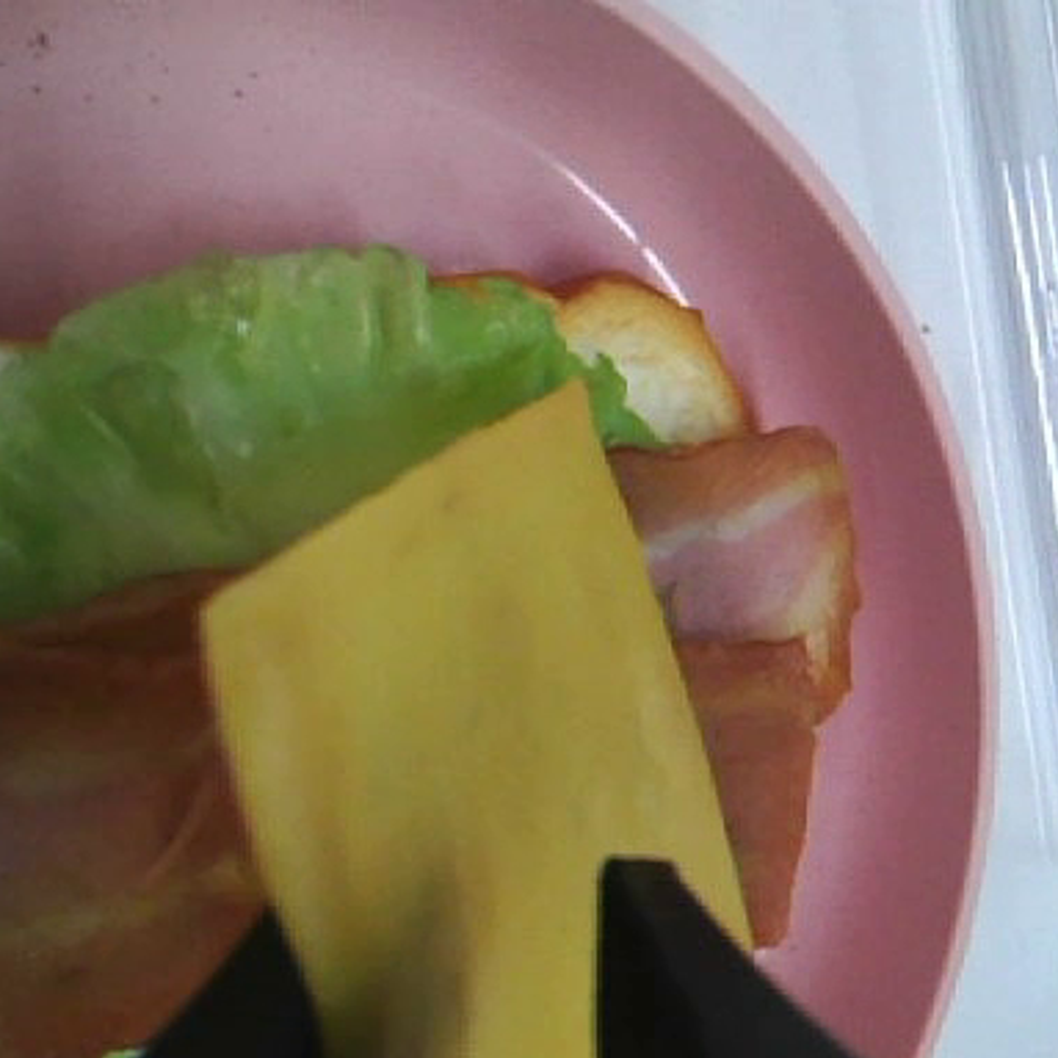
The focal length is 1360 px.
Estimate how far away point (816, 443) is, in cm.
18.5
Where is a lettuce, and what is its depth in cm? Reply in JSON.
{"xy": [222, 401], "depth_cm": 14.7}
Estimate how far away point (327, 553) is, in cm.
10.9
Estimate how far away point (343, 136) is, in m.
0.175
